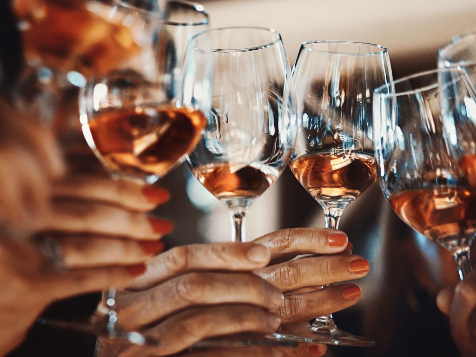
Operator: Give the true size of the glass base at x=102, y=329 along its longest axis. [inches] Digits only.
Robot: 2.5
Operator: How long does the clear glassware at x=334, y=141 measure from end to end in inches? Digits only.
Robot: 8.5
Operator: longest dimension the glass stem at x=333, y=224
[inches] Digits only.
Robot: 3.6
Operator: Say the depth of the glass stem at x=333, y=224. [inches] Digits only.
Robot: 23.4
